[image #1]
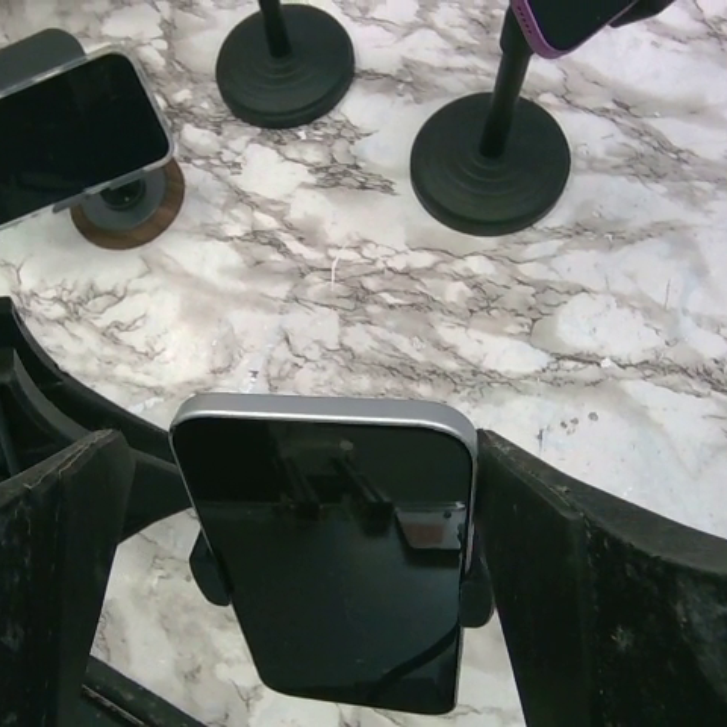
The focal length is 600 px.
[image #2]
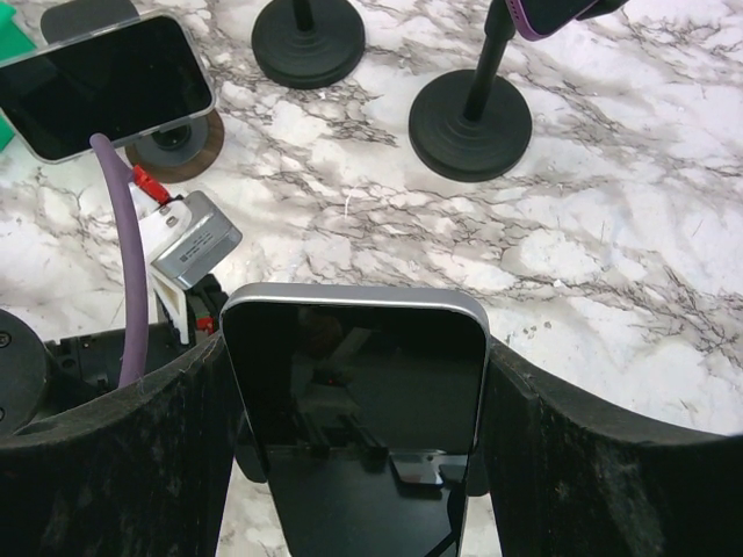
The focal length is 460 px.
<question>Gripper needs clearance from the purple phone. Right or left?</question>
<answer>left</answer>
